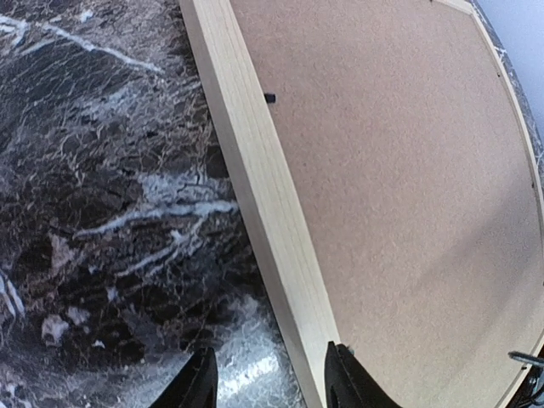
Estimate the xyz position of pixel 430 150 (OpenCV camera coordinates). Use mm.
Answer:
(119, -39, 184)

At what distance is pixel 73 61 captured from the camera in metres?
0.113

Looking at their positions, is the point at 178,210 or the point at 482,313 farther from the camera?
the point at 482,313

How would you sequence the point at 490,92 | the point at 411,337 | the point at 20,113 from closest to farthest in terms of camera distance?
the point at 20,113 → the point at 411,337 → the point at 490,92

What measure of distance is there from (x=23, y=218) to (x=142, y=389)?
96 mm

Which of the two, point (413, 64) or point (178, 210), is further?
point (413, 64)

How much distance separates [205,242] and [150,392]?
78mm

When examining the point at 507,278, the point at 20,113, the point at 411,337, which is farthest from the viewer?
the point at 507,278

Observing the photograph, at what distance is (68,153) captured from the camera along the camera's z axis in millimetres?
110

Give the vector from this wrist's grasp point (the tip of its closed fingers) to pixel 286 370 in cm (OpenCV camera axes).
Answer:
(0.9, 3.1, 4.2)

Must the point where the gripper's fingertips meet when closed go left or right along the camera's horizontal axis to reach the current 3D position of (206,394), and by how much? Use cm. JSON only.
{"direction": "left", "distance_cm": 2.1}

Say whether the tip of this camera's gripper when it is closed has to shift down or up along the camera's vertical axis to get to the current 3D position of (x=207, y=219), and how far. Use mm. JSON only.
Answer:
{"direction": "up", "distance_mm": 47}

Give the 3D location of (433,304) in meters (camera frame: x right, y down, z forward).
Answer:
(0.117, 0.069, 0.171)

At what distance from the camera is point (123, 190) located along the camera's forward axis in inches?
4.65

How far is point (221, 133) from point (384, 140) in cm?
10.1

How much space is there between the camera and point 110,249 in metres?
0.114

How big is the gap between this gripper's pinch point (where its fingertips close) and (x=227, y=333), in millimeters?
40

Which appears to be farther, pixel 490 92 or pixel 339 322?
pixel 490 92

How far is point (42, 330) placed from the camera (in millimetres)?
97

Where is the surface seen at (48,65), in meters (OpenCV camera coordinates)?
(-0.109, -0.071, 0.108)

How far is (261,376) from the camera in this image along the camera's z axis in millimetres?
130

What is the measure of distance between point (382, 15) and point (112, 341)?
0.913ft

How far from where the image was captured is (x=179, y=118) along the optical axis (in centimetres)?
13.0

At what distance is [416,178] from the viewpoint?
17.4 cm

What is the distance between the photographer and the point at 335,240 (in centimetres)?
14.6

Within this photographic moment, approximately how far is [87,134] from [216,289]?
0.093 m

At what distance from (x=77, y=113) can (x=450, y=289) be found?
0.259m
